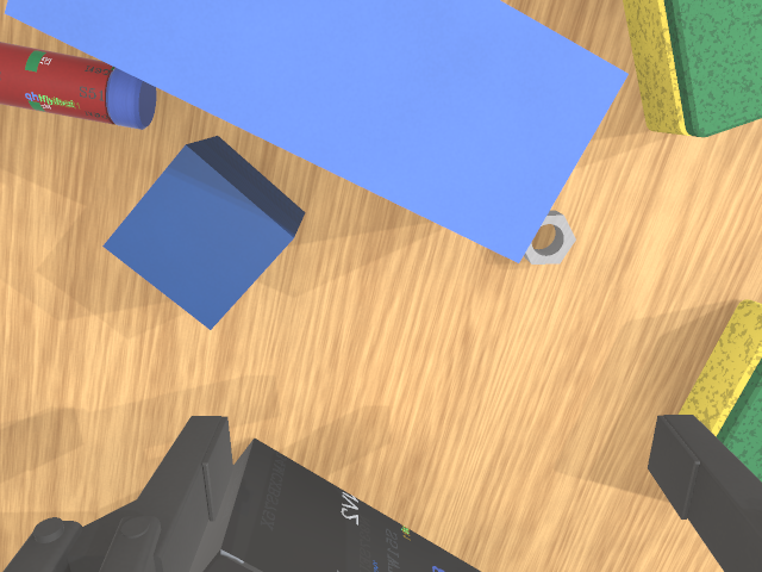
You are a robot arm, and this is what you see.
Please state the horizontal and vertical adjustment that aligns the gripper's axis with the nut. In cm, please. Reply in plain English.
Correction is 4.3 cm to the right and 3.1 cm up.

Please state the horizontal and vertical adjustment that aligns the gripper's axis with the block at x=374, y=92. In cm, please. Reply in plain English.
Correction is 1.6 cm to the left and 8.0 cm up.

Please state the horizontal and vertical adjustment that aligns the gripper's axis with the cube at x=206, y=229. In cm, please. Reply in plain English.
Correction is 6.1 cm to the left and 4.5 cm up.

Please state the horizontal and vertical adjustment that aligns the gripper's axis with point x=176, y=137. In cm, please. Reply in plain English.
Correction is 7.8 cm to the left and 6.5 cm up.

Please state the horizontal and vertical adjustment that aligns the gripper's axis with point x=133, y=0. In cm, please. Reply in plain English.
Correction is 6.4 cm to the left and 9.8 cm up.

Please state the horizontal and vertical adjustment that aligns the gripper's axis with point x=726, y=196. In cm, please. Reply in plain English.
Correction is 10.0 cm to the right and 4.5 cm up.

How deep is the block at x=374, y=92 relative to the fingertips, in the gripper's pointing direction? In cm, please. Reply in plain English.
Looks like 1.2 cm.

